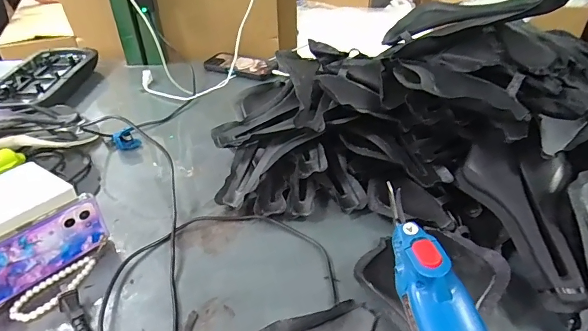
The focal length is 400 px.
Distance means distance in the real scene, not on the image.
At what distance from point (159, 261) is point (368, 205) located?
28.0 cm

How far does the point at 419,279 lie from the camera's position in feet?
0.834

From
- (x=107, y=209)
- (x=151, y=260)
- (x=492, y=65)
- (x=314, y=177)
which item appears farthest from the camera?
(x=107, y=209)

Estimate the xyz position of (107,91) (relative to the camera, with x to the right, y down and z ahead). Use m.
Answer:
(-0.445, -0.177, 0.951)

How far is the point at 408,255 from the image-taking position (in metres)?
0.263

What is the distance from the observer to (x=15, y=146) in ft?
2.162

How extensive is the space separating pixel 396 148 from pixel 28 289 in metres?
0.480

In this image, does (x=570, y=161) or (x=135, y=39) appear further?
(x=135, y=39)

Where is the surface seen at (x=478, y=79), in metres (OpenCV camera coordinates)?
(0.216, -0.101, 0.467)

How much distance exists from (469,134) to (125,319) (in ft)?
1.510

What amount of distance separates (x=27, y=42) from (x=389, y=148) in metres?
1.822

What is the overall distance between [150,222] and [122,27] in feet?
1.586

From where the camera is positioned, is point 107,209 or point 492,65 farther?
point 107,209

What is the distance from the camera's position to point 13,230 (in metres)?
0.427

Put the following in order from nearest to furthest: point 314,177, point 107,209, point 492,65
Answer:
point 492,65 → point 314,177 → point 107,209

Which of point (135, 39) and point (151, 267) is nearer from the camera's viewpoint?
point (151, 267)

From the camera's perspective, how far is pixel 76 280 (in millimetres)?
468

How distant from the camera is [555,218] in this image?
45.0cm

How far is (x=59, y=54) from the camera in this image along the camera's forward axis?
931 mm

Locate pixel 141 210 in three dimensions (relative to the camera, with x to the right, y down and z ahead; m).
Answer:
(-0.271, 0.080, 0.707)

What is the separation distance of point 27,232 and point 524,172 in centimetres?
58.4

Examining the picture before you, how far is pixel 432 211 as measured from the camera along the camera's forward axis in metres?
0.523

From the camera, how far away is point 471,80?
1.542 ft
